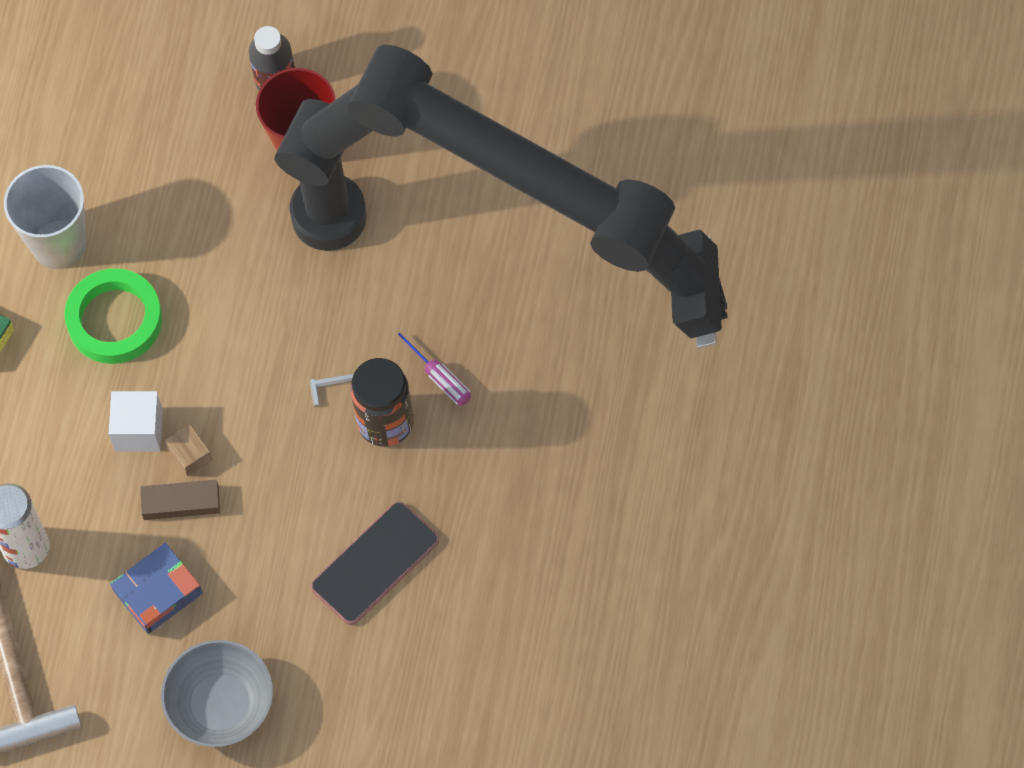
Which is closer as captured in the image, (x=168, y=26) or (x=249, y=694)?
(x=249, y=694)

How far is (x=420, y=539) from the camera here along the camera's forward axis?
13.204ft

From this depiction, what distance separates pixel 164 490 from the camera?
4.048 metres

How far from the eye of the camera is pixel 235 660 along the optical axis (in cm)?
396.9

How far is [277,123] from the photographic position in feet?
13.839

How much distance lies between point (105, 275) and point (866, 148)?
88.9 cm

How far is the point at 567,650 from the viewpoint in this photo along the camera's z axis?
3.976m

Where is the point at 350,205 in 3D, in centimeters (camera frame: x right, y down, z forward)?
(-18.5, -20.4, 416.0)

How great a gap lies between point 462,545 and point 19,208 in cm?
64.0

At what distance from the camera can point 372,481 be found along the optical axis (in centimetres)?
406.3

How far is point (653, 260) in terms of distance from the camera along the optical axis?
3.790 meters

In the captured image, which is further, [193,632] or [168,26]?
[168,26]

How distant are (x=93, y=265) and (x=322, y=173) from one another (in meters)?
0.348

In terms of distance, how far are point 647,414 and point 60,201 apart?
0.718 metres

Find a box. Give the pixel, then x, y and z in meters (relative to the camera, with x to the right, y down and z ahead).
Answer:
(156, 588), at (-0.391, 0.225, 3.992)

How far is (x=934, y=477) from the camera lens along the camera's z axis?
403.9cm

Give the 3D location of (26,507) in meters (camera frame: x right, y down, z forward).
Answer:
(-0.524, 0.133, 3.922)
